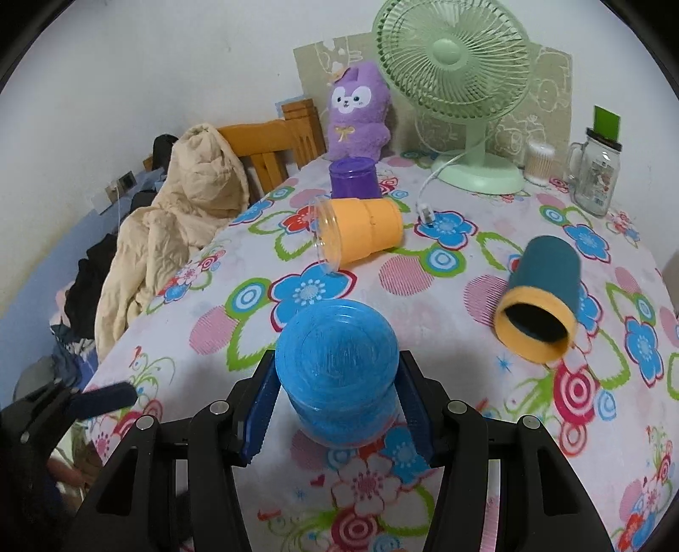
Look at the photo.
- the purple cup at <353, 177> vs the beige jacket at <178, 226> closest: purple cup
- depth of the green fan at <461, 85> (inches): 8.5
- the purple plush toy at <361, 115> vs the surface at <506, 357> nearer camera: surface at <506, 357>
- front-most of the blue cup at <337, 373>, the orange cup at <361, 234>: blue cup
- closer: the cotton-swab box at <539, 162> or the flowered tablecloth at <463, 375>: flowered tablecloth
